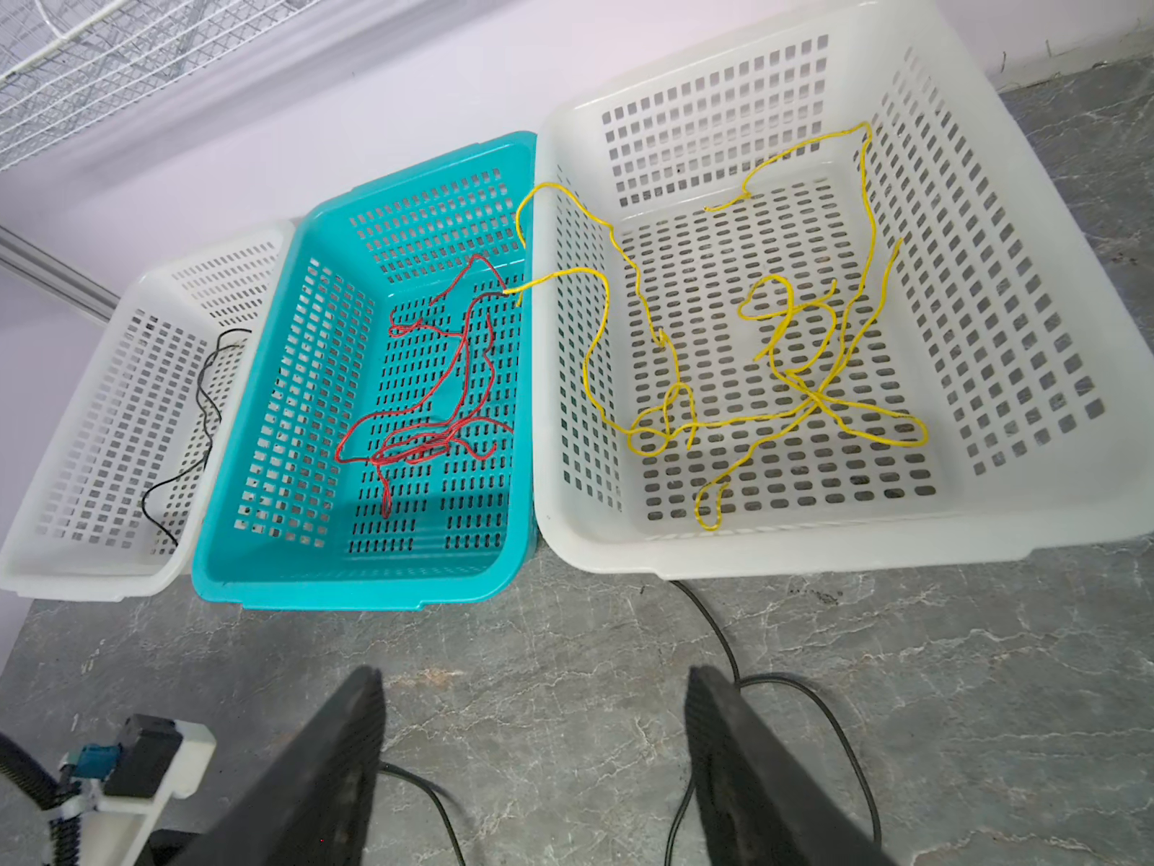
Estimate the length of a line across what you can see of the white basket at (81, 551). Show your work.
Physical size ≈ 35.1 cm
Edge pixels: (77, 599), (229, 241)
Apparent size = √((229 − 77)² + (599 − 241)²) = 389 px
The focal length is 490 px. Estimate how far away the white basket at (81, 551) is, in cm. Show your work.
Distance from the camera = focal length × physical size ÷ apparent size = 490 × 35.1 ÷ 389 = 44.2 cm
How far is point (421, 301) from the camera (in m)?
0.523
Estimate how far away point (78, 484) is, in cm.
50.1
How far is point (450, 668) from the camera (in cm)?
35.7
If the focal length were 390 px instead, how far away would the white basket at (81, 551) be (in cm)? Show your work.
Distance from the camera = focal length × physical size ÷ apparent size = 390 × 35.1 ÷ 389 = 35.2 cm
